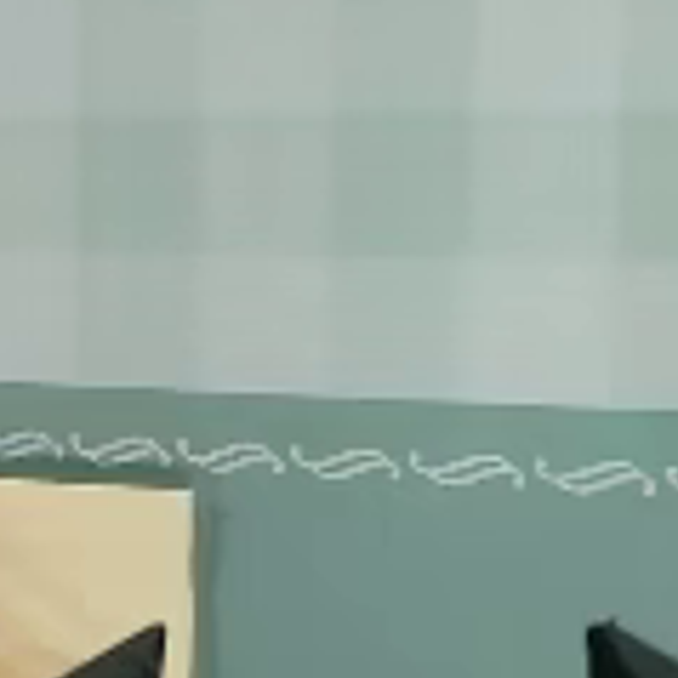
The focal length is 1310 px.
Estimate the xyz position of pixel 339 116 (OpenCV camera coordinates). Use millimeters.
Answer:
(0, -64, 380)

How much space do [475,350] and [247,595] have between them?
0.103 meters

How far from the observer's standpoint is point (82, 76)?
0.401 m

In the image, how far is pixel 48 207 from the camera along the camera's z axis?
1.338 ft

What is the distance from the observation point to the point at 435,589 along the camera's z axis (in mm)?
378

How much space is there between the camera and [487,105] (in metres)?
0.367

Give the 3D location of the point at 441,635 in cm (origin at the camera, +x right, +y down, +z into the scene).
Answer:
(3.0, 8.7, 37.8)

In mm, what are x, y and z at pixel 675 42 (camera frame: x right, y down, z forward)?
(90, -79, 352)

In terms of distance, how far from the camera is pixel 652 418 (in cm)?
35.9

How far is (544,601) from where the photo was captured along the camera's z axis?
0.369 m

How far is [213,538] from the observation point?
1.307 ft

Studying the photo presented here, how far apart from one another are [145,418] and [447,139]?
125 mm

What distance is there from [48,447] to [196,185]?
96 mm

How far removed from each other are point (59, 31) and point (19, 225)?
0.197 feet

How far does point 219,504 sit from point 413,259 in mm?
96

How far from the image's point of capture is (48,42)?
40.3cm

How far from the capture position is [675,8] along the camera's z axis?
0.352 meters
